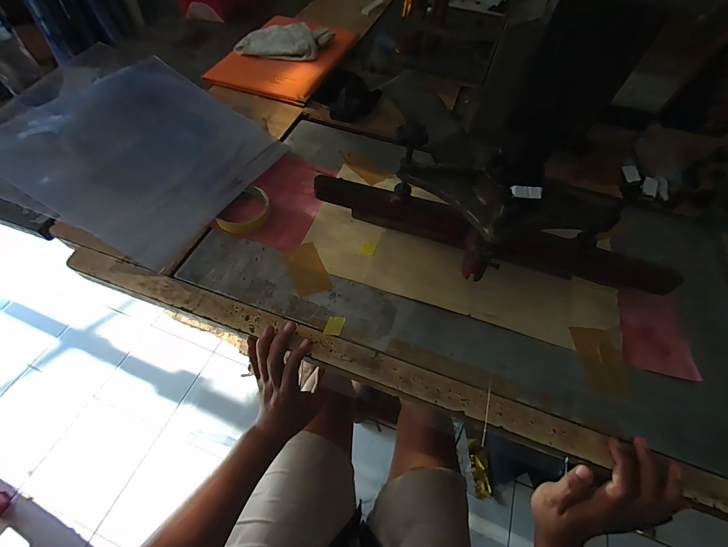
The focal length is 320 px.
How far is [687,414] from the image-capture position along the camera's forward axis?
1.179 feet

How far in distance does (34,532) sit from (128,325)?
2.259ft

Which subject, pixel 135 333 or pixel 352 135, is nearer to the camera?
pixel 352 135

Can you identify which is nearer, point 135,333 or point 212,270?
point 212,270

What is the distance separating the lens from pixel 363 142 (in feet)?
2.007

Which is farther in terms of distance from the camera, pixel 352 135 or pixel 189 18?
pixel 189 18

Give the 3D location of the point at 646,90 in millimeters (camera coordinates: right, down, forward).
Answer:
(404, -262, 451)

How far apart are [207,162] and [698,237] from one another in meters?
0.800

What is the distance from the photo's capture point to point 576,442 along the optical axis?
0.347 metres

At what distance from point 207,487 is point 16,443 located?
1278 millimetres

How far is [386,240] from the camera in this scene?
18.77 inches

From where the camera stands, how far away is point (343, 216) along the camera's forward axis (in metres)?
0.498

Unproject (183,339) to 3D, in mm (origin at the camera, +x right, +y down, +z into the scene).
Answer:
(-753, 275, 1320)

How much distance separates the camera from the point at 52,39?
1472mm

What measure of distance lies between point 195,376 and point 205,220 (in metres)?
0.998

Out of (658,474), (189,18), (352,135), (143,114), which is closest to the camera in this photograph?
(658,474)

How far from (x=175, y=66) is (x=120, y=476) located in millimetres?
1272

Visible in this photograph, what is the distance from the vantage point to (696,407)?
0.363 m

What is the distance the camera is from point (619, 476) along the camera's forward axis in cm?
32.6

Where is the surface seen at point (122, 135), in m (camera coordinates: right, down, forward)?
(-0.346, -0.198, 0.453)

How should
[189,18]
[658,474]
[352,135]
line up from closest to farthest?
[658,474]
[352,135]
[189,18]

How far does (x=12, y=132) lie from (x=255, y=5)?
84.9 cm

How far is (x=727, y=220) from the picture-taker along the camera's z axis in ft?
1.689
